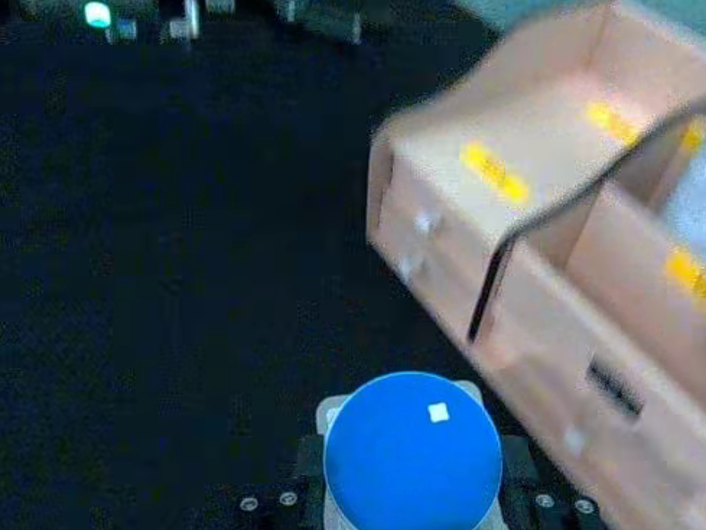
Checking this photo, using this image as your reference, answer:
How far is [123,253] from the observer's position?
1.247ft

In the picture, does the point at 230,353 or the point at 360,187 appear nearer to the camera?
the point at 230,353

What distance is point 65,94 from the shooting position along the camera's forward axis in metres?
0.493

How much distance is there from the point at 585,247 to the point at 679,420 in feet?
0.375

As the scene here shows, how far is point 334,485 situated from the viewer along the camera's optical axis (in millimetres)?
146

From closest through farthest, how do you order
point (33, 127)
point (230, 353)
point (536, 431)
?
1. point (536, 431)
2. point (230, 353)
3. point (33, 127)

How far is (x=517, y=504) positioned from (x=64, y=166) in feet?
1.351

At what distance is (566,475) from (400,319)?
0.424 feet

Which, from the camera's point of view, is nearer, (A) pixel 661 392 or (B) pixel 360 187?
(A) pixel 661 392

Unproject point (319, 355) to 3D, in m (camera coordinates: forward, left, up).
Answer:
(0.334, 0.019, -0.053)

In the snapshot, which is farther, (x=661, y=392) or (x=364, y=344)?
(x=364, y=344)

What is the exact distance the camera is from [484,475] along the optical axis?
0.476 ft

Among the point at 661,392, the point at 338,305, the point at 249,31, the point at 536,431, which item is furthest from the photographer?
the point at 249,31

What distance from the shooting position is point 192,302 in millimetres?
357

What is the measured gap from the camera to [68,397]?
0.311m

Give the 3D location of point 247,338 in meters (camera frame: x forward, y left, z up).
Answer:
(0.340, 0.062, -0.044)

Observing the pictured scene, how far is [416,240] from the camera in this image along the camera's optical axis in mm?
354

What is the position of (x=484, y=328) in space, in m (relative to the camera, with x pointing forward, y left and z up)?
(0.324, -0.076, -0.037)

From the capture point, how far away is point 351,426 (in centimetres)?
15.2

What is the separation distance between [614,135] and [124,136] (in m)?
0.363

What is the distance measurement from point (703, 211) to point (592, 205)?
54 mm

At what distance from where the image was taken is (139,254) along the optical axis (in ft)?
1.246

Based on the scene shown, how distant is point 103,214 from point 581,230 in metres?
0.314
